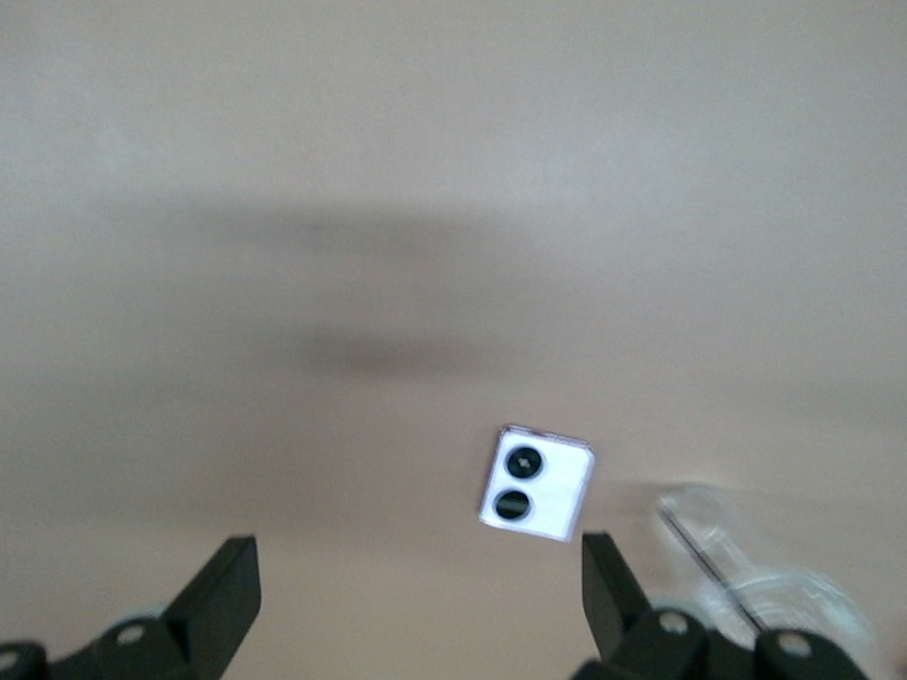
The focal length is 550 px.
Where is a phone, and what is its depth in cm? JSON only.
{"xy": [536, 483], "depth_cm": 44.7}
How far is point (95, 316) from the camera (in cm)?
44.8
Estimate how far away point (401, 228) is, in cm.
41.1
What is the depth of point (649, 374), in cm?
42.5
